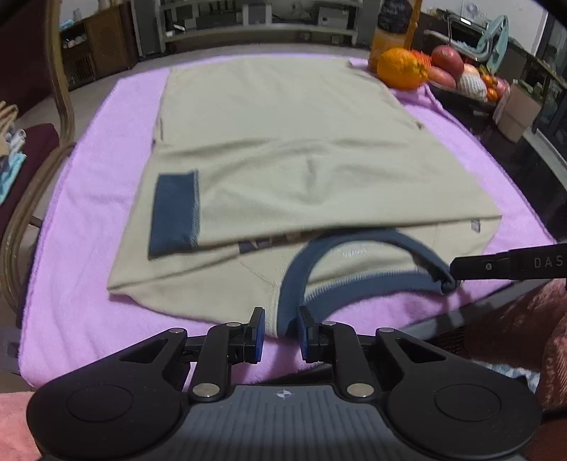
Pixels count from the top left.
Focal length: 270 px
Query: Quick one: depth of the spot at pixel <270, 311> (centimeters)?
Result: Maybe 18.2 cm.
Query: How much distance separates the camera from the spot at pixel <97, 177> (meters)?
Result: 0.256 m, roughly.
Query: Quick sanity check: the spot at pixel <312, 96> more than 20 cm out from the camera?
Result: Yes
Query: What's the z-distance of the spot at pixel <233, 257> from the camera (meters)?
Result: 0.204 m from the camera.
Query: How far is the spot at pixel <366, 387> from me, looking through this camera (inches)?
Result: 2.4 in from the camera.
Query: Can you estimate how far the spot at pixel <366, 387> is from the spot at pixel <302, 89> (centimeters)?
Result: I'd say 43.6 cm.
